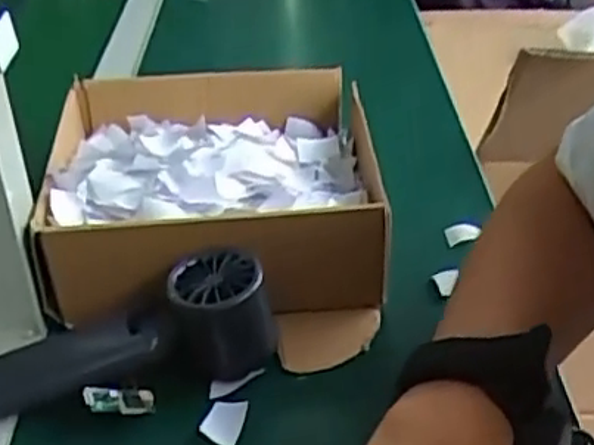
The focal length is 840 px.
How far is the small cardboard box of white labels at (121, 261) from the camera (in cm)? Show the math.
Endpoints: (30, 221), (392, 221)
True span ≈ 24.8 cm
Span in pixels = 392 - 30 = 362 px
Depth = focal length * true span / span in pixels = 840 * 24.8 / 362 = 57.5 cm
